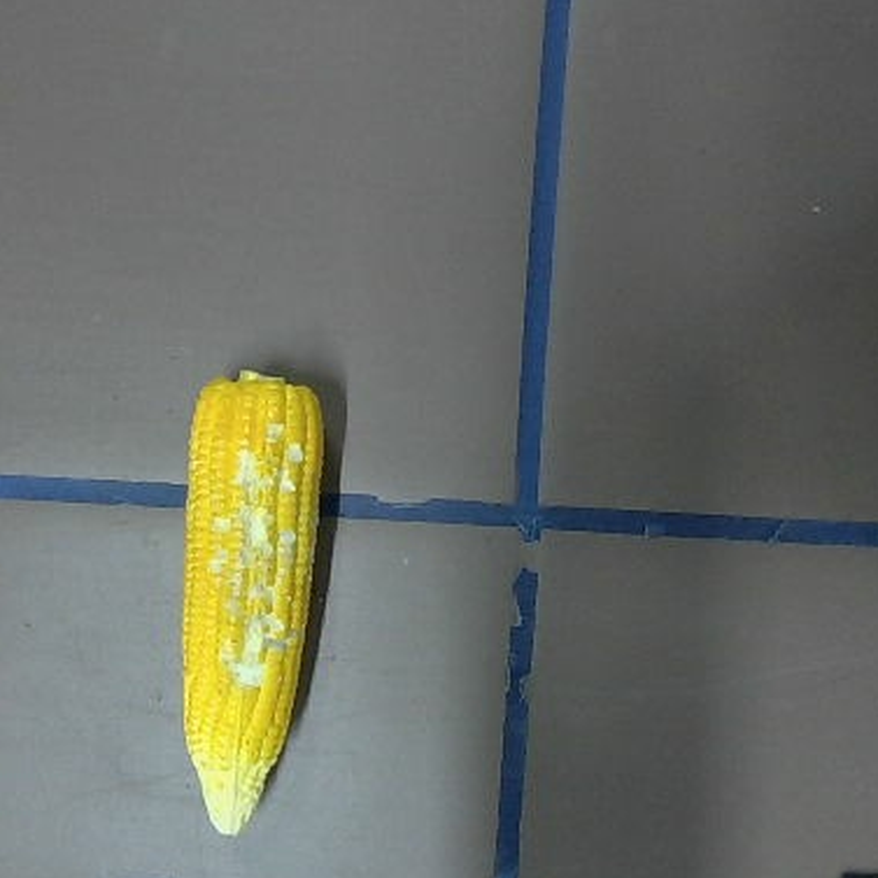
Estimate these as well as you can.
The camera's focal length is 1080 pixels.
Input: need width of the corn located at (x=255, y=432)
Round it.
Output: Somewhere near 5 centimeters.
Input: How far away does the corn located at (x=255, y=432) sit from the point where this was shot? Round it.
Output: Close to 40 centimeters.
